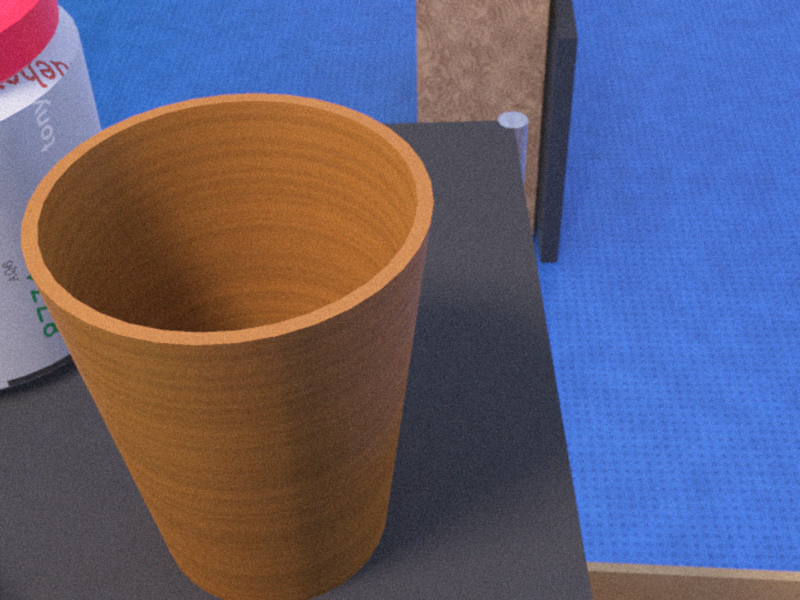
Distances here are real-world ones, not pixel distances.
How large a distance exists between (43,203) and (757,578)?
2.240 feet

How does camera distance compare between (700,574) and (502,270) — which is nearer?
(502,270)

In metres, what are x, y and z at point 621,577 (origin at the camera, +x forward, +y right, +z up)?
(0.797, 0.155, -0.194)

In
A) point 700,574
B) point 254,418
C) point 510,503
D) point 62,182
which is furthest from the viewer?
point 700,574

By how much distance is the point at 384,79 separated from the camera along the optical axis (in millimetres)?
3001

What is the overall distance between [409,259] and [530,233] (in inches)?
6.41

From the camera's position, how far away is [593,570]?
0.80 metres

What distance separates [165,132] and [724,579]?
2.142 ft

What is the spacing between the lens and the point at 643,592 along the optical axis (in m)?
0.81

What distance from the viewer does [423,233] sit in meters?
0.21

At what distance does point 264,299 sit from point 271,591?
6.9 cm

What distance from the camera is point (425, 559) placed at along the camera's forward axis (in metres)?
0.27

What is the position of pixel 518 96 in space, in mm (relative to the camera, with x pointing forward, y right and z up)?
(2229, 232, 399)

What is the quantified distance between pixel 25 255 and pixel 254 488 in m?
0.06

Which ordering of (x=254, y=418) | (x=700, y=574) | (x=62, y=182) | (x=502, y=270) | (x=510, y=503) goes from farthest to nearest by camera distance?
(x=700, y=574), (x=502, y=270), (x=510, y=503), (x=62, y=182), (x=254, y=418)

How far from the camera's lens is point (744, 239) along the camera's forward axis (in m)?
2.48

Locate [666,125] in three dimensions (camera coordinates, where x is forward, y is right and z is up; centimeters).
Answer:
(281.1, 65.8, 43.1)

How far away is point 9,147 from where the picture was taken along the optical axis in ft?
0.88

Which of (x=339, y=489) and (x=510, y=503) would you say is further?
(x=510, y=503)

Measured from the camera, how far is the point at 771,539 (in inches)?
74.50

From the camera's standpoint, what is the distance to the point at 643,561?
1.87 meters

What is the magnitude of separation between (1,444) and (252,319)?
0.264 ft
